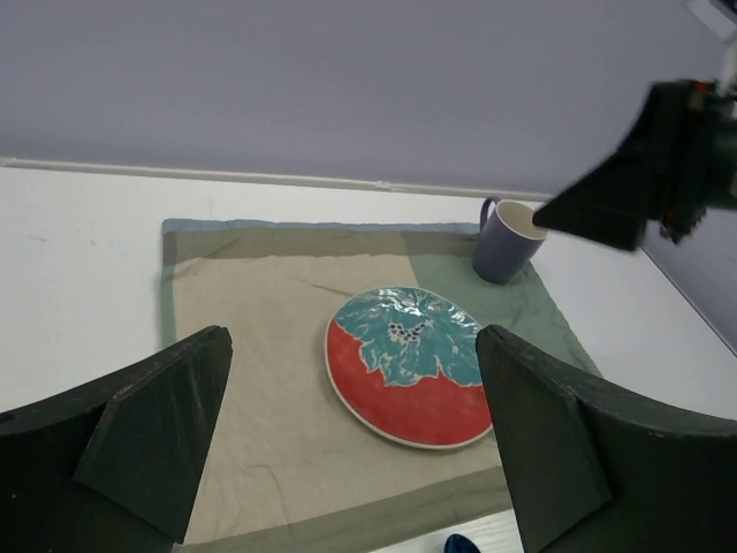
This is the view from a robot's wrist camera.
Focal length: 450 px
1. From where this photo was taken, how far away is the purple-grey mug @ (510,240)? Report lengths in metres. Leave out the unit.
0.602
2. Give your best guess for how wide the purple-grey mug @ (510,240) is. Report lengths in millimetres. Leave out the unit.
84
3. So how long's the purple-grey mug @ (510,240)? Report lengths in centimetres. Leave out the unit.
11.8
